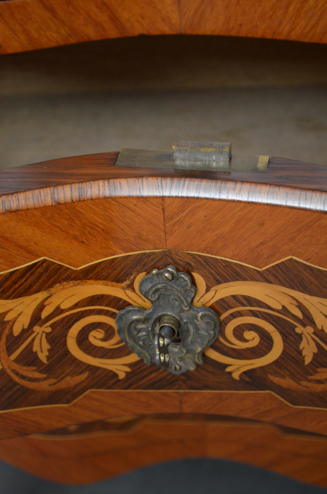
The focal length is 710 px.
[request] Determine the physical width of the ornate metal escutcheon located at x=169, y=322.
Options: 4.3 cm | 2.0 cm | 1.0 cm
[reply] 4.3 cm
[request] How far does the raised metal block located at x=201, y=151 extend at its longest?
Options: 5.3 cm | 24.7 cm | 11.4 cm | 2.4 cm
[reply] 2.4 cm
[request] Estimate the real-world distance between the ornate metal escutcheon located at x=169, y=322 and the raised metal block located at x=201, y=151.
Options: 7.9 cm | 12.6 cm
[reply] 7.9 cm
